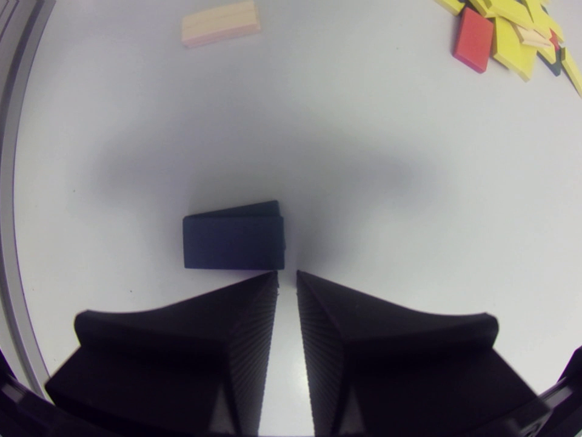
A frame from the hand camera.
Operator: Compute the depth difference, pixel 234,206 minus pixel 114,377. Roughly is fine.
Robot: 79 millimeters
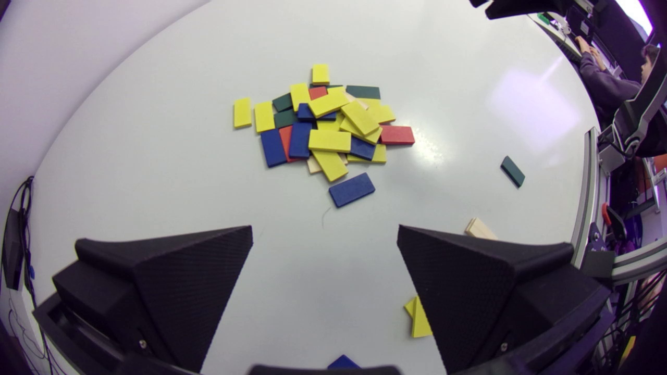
Operator: Compute the depth difference, pixel 356,159 minus pixel 360,315. Roughly is fine.
Robot: 56 millimeters
